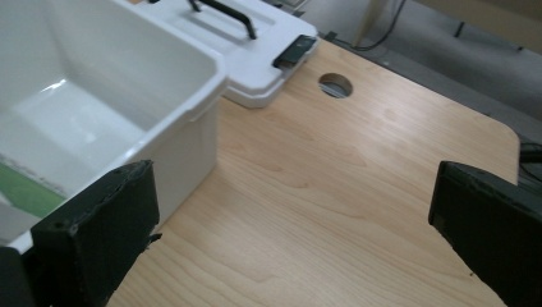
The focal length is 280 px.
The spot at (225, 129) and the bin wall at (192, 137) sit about five inches from each other.
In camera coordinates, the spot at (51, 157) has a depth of eleven inches.
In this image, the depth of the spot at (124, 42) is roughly ten inches.
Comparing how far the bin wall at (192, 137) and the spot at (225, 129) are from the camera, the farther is the spot at (225, 129).
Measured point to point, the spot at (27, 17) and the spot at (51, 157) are five inches apart.
